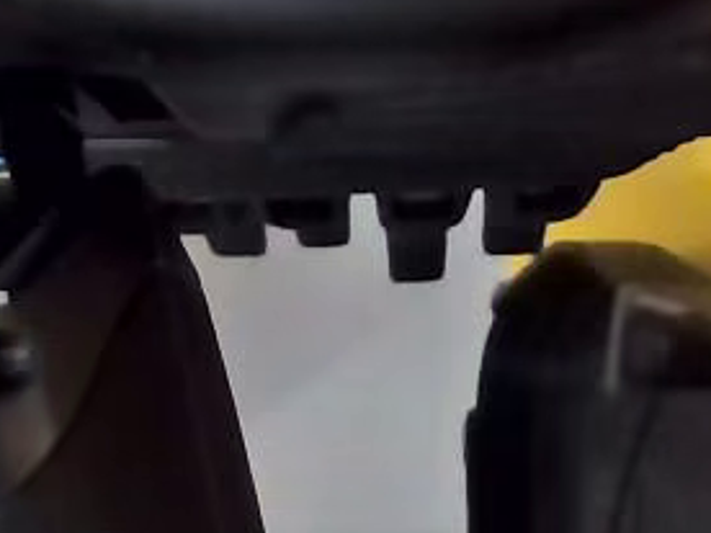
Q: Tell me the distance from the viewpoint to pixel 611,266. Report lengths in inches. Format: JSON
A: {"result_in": 4.1}
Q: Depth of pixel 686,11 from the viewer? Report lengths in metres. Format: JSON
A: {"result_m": 0.057}
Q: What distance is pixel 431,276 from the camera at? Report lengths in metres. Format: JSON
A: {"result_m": 0.120}
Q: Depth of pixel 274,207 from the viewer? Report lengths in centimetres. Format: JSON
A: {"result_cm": 9.9}
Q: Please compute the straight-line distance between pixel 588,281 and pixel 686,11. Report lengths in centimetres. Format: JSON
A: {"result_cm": 5.0}
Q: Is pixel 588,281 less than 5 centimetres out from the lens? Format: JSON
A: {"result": false}
